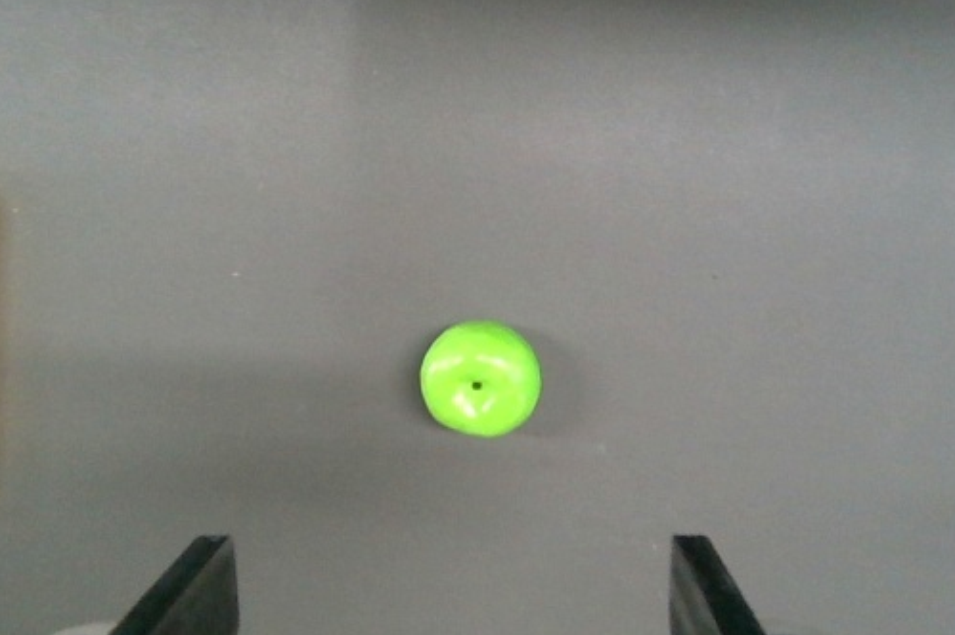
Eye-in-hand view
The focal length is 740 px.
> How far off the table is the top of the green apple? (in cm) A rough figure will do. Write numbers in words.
Six centimetres
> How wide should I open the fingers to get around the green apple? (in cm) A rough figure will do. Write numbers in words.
Eight centimetres
